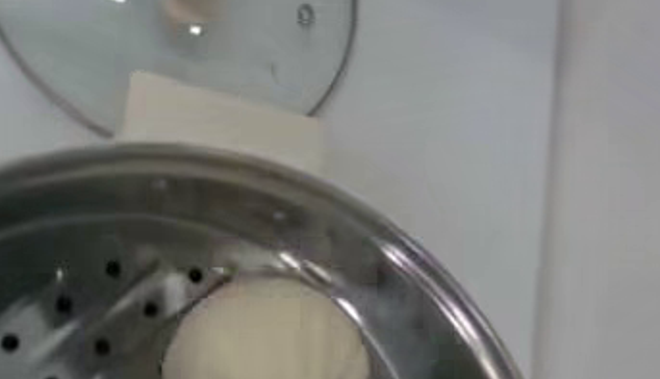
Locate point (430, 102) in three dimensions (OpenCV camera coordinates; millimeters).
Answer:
(79, -69, 543)

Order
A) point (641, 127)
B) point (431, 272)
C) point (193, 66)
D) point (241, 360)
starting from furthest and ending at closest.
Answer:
point (641, 127), point (193, 66), point (431, 272), point (241, 360)

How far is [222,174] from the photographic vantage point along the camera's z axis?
224 mm

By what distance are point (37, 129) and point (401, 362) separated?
27.1 centimetres

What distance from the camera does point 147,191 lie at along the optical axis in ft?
0.764

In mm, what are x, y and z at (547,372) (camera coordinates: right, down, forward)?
(174, 149, 526)

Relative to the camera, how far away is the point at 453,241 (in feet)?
1.701

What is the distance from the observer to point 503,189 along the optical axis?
0.556 metres

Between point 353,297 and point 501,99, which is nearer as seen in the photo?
point 353,297

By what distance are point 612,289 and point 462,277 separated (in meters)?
0.111

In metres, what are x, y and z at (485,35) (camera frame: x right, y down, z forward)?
(0.132, -0.131, 0.591)

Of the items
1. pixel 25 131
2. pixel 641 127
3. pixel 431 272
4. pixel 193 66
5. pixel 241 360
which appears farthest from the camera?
pixel 641 127

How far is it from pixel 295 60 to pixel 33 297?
306mm

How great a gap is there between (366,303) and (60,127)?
25.1 cm

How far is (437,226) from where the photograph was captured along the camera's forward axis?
0.515 metres

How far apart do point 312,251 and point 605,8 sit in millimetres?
468

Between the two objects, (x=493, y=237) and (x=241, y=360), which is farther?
(x=493, y=237)

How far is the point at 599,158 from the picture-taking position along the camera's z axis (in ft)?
1.839

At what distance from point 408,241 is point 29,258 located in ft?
0.478

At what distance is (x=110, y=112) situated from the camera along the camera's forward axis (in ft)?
1.359

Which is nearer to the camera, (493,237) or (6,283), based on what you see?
(6,283)

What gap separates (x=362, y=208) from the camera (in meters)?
0.230

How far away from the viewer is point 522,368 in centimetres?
52.1
